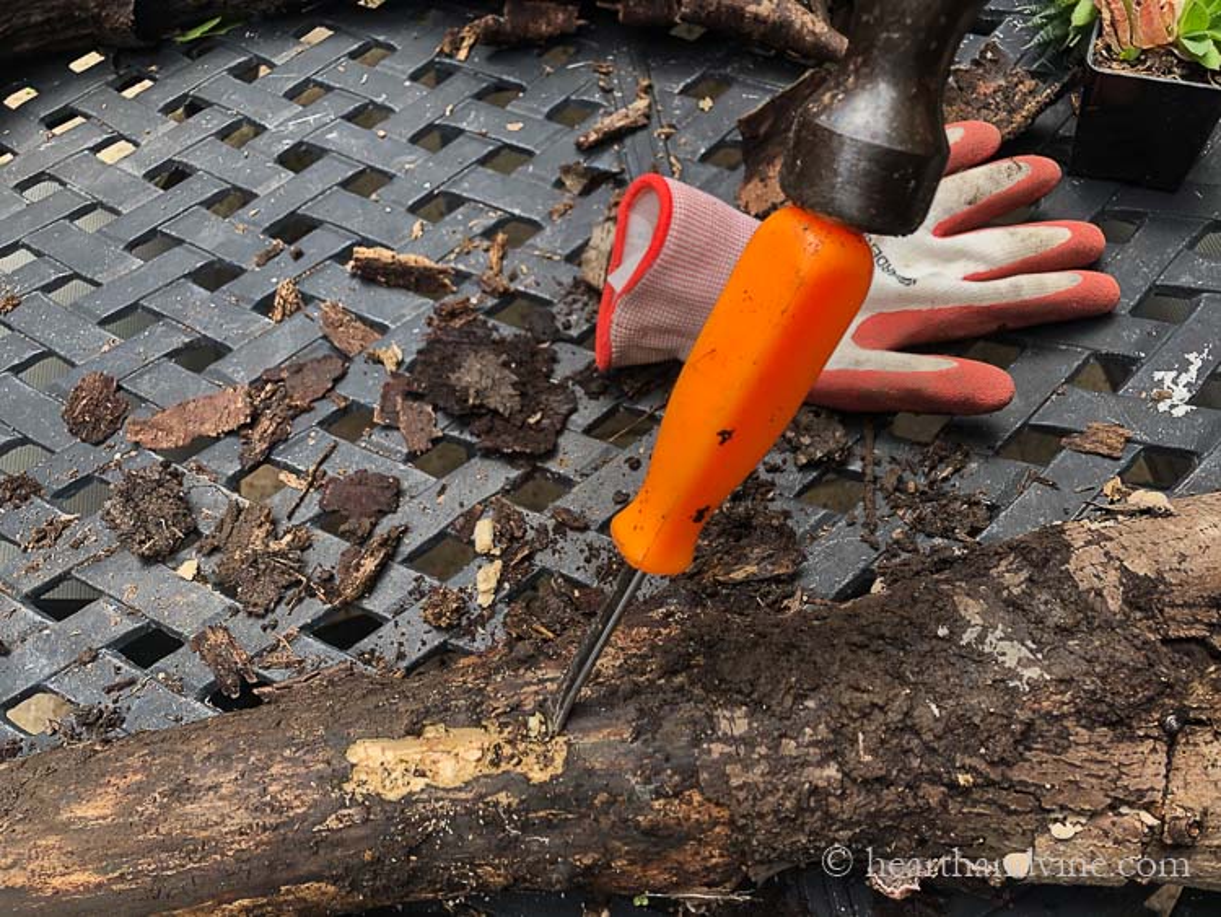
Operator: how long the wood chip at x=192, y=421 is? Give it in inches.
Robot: Roughly 2.1 in
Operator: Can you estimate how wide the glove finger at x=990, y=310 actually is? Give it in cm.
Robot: Roughly 2.2 cm
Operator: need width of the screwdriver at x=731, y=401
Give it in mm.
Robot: Roughly 33 mm
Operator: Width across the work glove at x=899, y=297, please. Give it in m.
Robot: Roughly 0.121 m
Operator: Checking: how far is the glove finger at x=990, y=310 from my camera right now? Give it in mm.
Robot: Roughly 584 mm
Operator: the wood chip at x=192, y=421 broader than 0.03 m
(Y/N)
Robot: N
